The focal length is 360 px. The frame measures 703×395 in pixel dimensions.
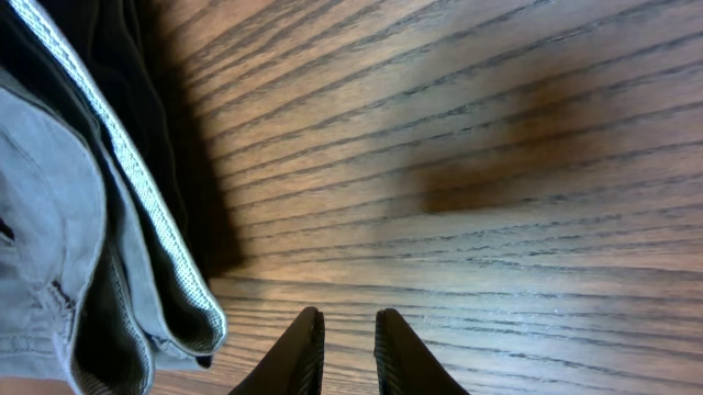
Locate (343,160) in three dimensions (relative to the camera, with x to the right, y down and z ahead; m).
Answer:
(-0.002, -0.012, 0.125)

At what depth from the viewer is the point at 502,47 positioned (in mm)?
96

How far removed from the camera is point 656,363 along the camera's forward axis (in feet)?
0.348

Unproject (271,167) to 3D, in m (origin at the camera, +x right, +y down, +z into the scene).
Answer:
(-0.029, -0.011, 0.137)

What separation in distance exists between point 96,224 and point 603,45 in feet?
0.557

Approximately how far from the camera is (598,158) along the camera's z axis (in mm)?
95

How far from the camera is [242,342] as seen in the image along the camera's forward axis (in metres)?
0.178

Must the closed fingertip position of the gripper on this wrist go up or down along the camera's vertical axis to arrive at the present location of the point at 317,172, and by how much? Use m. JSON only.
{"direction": "up", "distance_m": 0.043}

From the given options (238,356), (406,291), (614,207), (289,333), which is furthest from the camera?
(238,356)

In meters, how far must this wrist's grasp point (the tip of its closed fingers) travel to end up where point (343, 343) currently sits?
0.064

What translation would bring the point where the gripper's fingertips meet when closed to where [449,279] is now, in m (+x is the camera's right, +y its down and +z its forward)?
(0.035, -0.006, 0.029)

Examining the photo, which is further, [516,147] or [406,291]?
[406,291]

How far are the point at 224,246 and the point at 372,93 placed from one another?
0.097m

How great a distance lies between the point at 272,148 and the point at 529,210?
0.090 meters

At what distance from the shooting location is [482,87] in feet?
0.331

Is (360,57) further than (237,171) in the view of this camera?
No

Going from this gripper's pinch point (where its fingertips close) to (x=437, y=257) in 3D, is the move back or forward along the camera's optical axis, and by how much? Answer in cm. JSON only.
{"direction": "forward", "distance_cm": 2.8}

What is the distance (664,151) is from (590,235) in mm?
28

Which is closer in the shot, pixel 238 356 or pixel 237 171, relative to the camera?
pixel 237 171

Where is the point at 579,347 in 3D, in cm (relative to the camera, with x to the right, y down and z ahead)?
(7.4, 4.9, 11.3)

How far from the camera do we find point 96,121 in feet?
0.382

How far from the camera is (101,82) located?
129 millimetres

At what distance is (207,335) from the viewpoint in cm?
14.2

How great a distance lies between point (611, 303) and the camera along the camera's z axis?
0.106m

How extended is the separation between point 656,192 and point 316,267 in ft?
0.364

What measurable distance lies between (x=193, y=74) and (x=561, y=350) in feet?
0.539

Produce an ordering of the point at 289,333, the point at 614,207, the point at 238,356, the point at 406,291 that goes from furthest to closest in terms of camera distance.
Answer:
the point at 238,356
the point at 406,291
the point at 614,207
the point at 289,333
